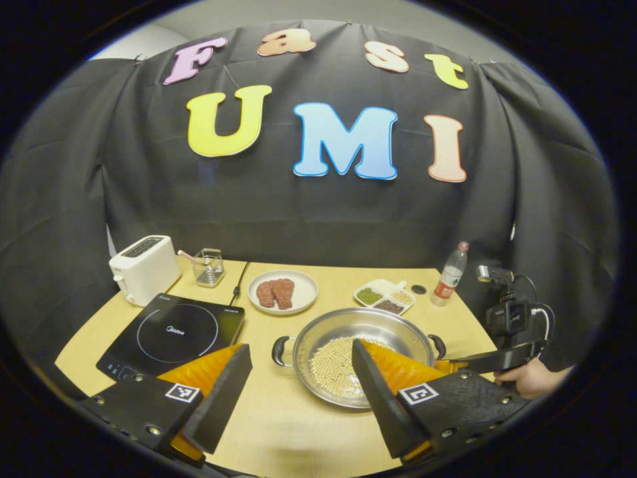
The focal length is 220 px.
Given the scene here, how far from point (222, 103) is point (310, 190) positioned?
1.783ft

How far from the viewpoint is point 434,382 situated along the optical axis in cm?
7.1

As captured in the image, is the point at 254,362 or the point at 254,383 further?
the point at 254,362

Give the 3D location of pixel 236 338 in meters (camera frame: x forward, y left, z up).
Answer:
(0.449, 0.202, -0.285)

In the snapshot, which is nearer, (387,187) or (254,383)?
(254,383)

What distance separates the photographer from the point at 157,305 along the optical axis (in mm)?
444

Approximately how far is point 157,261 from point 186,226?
295mm

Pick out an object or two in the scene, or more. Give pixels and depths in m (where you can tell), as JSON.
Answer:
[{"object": "induction cooktop", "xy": [171, 332], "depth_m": 0.365}, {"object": "tabletop", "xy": [284, 425]}]

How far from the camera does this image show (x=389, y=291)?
0.679 metres

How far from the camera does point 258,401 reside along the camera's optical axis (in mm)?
283

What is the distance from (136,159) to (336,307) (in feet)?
3.614

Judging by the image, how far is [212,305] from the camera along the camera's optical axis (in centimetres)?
49.4

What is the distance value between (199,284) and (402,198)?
0.842 meters

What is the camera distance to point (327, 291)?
2.284ft

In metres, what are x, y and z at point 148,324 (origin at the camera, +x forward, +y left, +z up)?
(0.361, 0.423, -0.245)

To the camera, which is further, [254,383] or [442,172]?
[442,172]

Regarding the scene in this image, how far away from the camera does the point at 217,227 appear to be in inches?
31.39

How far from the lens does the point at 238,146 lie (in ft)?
2.221
